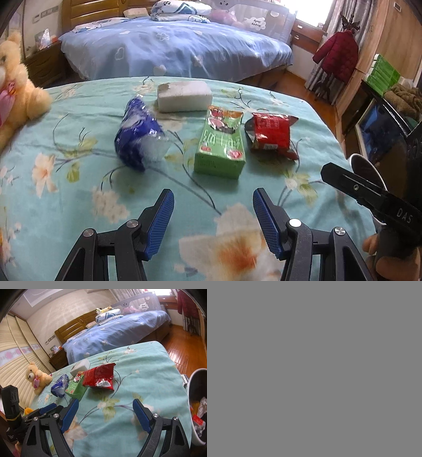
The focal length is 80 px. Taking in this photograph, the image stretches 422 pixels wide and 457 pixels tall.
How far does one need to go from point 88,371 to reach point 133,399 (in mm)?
118

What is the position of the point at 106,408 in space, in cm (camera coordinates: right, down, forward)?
(0.3, 6.1, 15.1)

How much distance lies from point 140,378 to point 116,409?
8.2 centimetres

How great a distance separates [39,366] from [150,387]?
165.8 centimetres

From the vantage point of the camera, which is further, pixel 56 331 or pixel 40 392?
pixel 56 331

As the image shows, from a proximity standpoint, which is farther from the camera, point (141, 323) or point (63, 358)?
point (63, 358)

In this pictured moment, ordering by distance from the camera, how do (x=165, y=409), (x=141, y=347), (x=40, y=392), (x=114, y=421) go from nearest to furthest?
1. (x=165, y=409)
2. (x=114, y=421)
3. (x=141, y=347)
4. (x=40, y=392)

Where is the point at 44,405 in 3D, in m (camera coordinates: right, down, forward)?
(-0.295, 0.131, 0.286)

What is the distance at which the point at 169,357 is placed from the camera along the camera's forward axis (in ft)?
0.514

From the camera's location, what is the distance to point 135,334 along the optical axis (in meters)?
0.576

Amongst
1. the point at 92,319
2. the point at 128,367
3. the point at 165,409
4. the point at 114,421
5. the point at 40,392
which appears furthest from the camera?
the point at 92,319

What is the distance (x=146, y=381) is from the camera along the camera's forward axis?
15.0cm

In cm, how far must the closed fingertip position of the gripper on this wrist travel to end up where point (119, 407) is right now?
3.4

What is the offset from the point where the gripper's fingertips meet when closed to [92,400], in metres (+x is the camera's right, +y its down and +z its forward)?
(-0.032, 0.017, 0.054)

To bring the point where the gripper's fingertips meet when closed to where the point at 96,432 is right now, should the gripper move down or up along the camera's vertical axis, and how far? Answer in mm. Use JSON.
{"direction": "down", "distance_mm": 64}

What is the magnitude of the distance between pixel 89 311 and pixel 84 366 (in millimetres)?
2641

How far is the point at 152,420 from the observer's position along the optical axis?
2.54 inches

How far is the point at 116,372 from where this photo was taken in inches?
8.30

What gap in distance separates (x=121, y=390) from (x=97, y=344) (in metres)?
0.401

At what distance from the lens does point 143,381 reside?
0.507 ft

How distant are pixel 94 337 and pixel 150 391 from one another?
49.6cm

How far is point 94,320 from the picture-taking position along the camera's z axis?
2023 mm

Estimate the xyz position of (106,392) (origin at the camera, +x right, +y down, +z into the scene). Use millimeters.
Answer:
(4, 34, 179)

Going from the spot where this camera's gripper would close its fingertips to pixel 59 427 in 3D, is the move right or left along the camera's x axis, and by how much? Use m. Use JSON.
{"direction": "left", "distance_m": 0.045}

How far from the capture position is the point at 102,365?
0.583ft

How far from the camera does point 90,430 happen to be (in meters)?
0.131

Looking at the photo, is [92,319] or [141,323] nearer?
[141,323]
